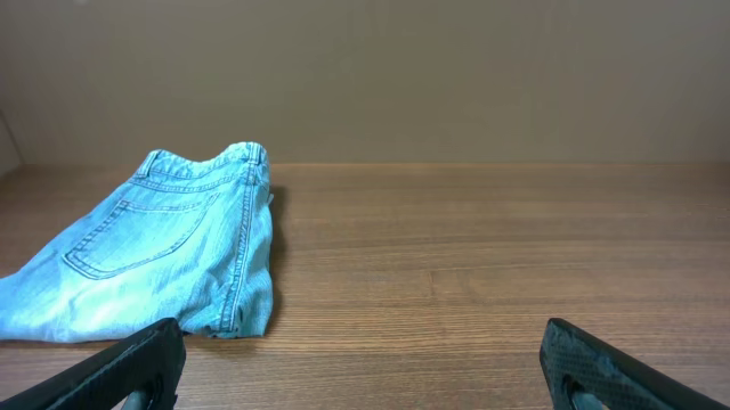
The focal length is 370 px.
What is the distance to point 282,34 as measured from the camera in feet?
1.70

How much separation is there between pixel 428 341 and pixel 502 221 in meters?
0.23

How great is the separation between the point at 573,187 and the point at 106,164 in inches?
29.43

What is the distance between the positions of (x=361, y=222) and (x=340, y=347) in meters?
0.19

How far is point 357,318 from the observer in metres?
0.33

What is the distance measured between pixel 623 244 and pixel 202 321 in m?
0.46

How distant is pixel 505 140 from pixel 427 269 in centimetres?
33.2

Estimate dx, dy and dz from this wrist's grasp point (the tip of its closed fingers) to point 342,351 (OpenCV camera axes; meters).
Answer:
(-0.018, 0.084, 0.203)

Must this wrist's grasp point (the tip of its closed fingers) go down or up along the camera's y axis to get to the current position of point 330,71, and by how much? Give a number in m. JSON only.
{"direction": "up", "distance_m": 0.233}

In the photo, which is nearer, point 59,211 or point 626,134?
point 59,211

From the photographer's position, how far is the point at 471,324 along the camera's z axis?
1.068ft

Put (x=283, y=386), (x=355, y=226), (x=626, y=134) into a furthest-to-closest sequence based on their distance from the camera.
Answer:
(x=626, y=134) → (x=355, y=226) → (x=283, y=386)

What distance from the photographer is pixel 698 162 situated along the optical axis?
2.116 feet

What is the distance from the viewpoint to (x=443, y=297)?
1.159 ft

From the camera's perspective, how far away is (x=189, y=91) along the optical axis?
558 millimetres

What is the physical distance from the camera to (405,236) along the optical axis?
442 mm

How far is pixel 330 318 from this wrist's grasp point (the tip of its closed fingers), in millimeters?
244

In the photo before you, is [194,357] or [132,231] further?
[132,231]

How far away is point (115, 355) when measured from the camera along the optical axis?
0.07 m

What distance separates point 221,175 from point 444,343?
0.33 m

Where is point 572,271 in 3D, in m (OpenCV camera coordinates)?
(0.217, 0.069, 0.387)

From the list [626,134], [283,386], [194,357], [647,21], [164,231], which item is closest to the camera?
[283,386]

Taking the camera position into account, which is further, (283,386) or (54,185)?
(54,185)

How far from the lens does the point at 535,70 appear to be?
553 millimetres

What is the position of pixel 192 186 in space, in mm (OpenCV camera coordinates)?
(-221, -25, 470)

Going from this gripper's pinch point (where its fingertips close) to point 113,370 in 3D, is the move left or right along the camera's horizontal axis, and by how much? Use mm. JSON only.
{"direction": "left", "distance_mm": 47}

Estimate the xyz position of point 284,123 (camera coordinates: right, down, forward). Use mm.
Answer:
(-129, -131, 589)
